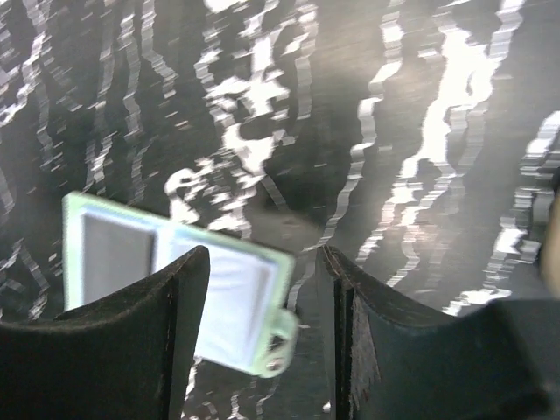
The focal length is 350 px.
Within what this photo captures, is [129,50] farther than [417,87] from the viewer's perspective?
Yes

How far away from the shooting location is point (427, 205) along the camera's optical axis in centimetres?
19.5

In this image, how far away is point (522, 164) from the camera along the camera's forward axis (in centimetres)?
17.9

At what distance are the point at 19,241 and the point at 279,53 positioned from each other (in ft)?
0.783

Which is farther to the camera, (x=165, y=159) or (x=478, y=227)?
(x=165, y=159)

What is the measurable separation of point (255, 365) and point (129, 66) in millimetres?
215

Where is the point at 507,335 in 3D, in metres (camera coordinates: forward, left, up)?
(0.032, -0.021, -0.011)

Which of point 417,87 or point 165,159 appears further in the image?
point 165,159

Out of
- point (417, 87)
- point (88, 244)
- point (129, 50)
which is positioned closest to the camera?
point (417, 87)

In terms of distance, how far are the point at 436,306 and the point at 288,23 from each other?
0.187m

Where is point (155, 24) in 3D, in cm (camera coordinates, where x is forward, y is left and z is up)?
(19.0, 7.0, 10.5)

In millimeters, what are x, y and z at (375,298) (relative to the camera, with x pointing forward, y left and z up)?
(81, -22, -20)

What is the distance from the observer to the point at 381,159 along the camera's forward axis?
191 mm

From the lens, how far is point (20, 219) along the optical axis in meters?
0.253

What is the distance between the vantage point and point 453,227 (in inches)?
7.73

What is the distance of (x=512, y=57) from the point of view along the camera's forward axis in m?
0.165

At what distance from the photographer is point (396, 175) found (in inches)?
7.59

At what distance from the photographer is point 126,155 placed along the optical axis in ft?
0.720

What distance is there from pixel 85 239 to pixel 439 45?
246mm

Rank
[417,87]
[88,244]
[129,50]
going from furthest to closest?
[88,244] > [129,50] > [417,87]

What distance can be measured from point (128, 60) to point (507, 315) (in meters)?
0.223

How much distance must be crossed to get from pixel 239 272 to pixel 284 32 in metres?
0.142

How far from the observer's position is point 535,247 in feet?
0.627
